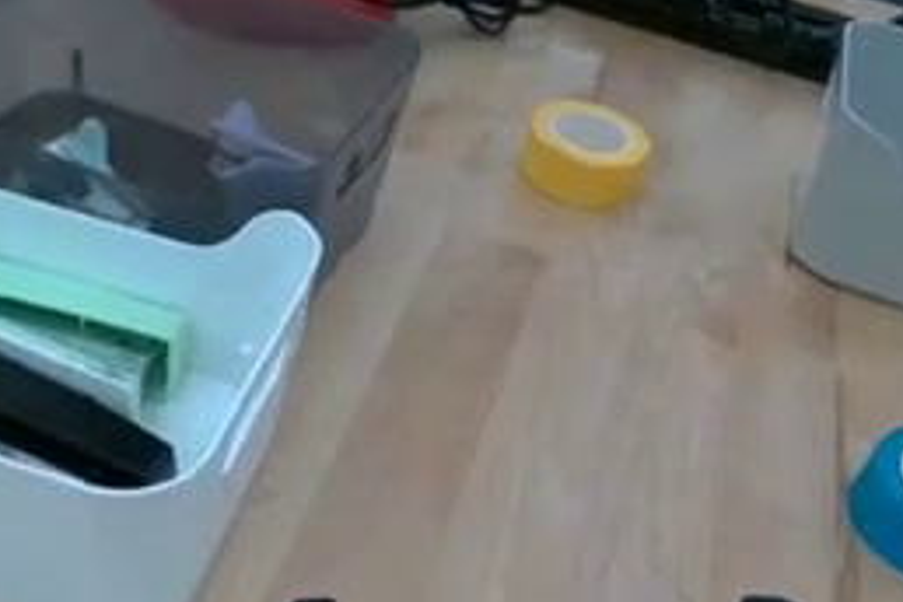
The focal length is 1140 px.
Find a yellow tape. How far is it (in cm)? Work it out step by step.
Position in the image: (586, 148)
Endpoints: (529, 140), (641, 168)
Size in pixels = √((641 - 529)² + (168 - 140)²) = 115 px
True size ≈ 5.6 cm
Depth = focal length × true size / size in pixels = 1140 × 5.6 / 115 = 55.5 cm
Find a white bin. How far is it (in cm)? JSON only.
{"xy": [26, 547], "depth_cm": 30.1}
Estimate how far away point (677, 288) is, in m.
0.53
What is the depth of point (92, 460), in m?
0.35
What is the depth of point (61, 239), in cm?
39.9
